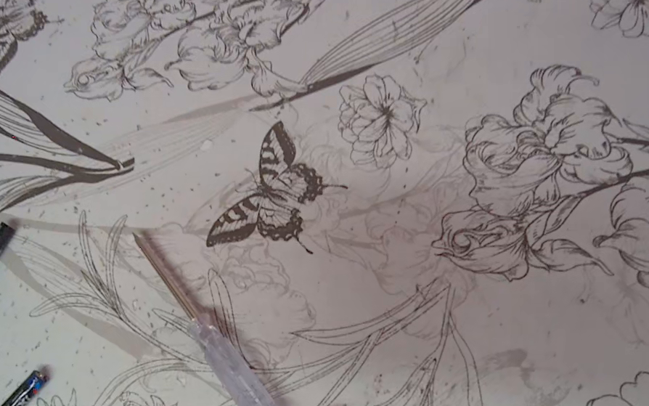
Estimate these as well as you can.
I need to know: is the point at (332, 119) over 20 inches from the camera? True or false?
False.

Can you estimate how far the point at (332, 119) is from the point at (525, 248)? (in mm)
Best guess: 139 millimeters.

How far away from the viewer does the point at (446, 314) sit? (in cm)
28.0 centimeters.

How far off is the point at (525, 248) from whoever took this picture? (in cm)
The depth is 29.4 centimeters.

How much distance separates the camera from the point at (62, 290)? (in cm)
The depth is 29.4 centimeters.

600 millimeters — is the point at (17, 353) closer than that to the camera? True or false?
True.

